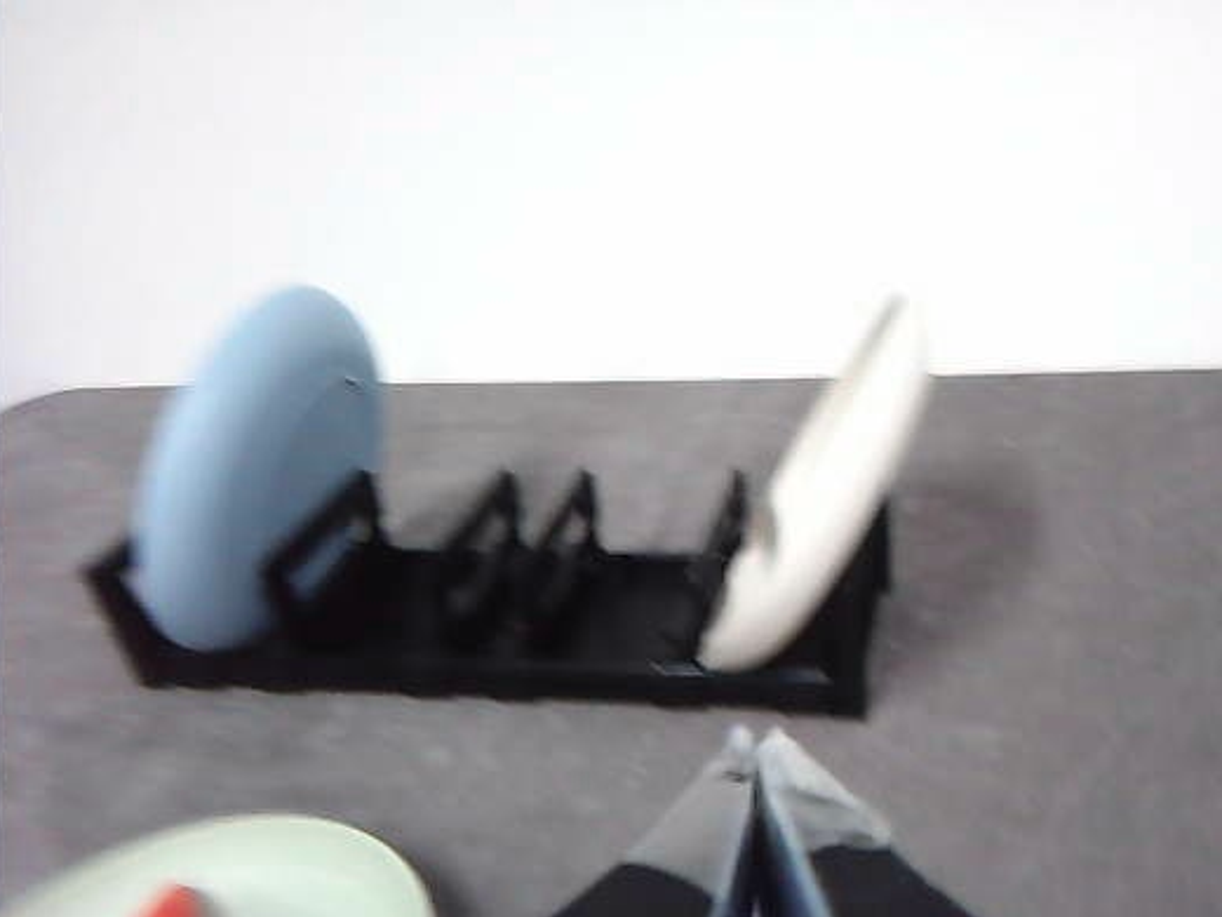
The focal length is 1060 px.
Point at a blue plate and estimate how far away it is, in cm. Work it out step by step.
Pixel: (273, 424)
Edges: (149, 615), (353, 317)
Apparent size = √((353 - 149)² + (615 - 317)²) = 361 px
Physical size ≈ 17.2 cm
Depth = focal length × physical size / apparent size = 1060 × 17.2 / 361 = 50.5 cm
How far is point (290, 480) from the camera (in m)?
0.519
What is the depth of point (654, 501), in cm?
68.1
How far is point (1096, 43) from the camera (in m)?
0.670
